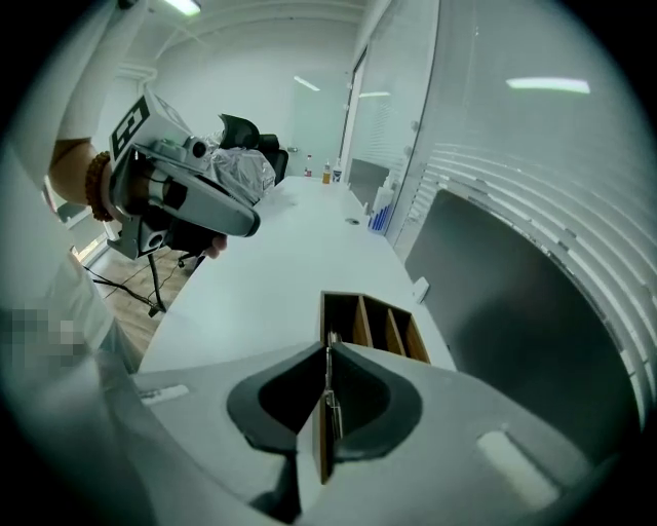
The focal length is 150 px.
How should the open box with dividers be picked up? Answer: Grip one thin wall and lift gently.
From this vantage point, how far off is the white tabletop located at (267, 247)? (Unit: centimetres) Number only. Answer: 43.5
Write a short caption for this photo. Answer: A gripper closes in on a compartmented box at a white office table.
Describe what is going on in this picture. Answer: A black-tipped gripper reaches toward a divided box on a long white table in a bright office. On the left, a person wearing a beaded bracelet holds another device with a black and white marker on it. Dark chairs, a few bottles and a glass wall are visible further back.
